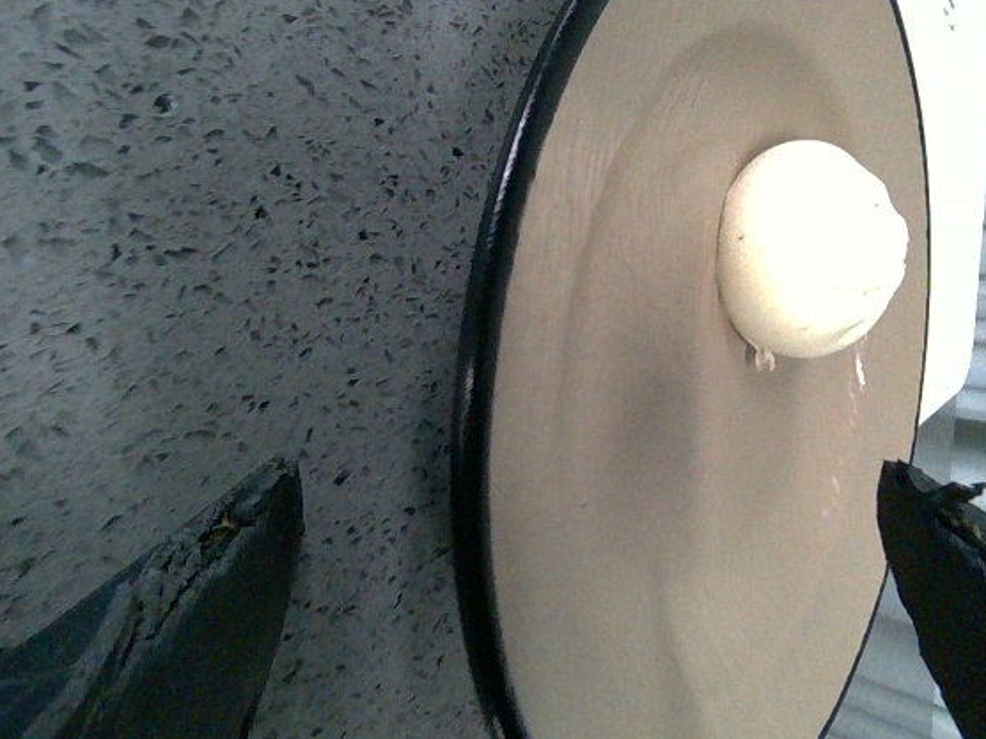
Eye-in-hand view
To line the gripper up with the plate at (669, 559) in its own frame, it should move 3.1 cm right and 7.6 cm down.
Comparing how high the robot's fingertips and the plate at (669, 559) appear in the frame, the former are higher.
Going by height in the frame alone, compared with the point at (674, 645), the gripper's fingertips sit higher.
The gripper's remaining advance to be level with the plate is 5.3 cm.
